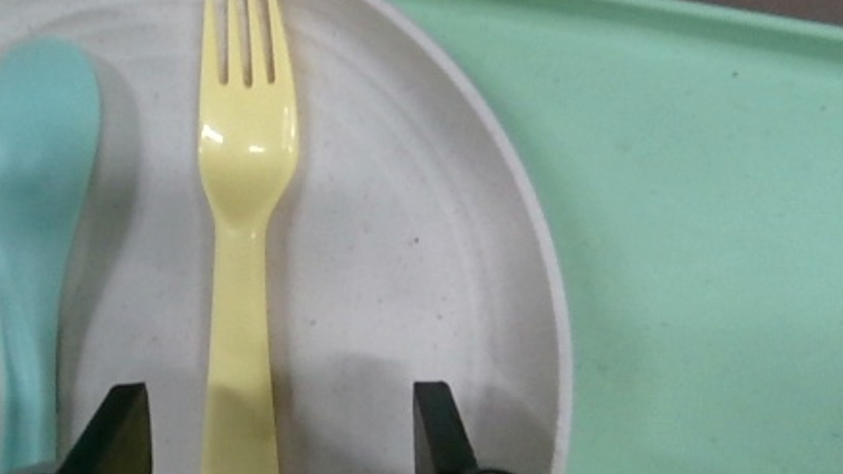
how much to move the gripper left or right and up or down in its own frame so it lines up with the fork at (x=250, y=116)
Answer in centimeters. 0.8 left, 6.5 up
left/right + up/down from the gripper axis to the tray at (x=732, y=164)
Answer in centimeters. 10.5 right, 5.4 up
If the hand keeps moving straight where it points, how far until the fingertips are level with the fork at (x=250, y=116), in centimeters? 2.4
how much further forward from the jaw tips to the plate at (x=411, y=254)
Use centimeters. 1.9
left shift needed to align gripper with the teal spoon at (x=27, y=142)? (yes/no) yes
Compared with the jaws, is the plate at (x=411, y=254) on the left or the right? right
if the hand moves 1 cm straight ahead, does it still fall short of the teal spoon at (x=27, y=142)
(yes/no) yes
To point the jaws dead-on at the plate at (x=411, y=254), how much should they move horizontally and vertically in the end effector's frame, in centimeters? 3.1 right, 3.2 up
